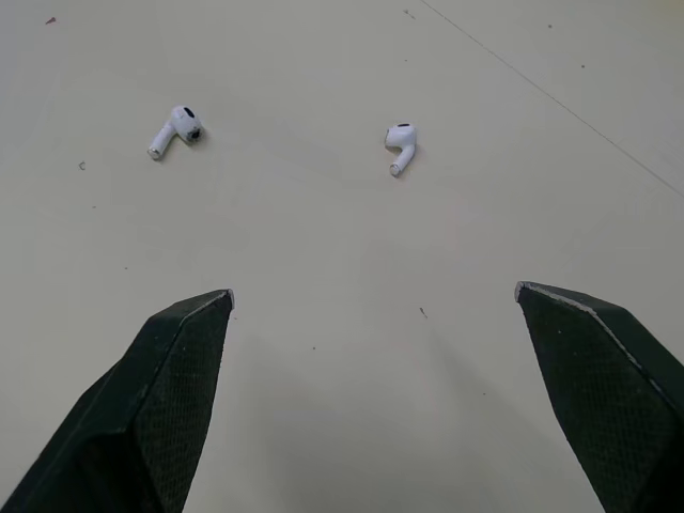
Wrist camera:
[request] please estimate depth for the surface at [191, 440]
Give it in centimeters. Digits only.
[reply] 7.4
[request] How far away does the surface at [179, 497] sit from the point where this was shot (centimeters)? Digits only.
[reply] 6.8
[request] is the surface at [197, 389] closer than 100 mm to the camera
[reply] yes
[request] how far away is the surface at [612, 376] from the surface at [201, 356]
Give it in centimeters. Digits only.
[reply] 7.4
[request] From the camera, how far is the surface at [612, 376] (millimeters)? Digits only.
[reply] 67
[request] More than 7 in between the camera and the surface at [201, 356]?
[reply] no
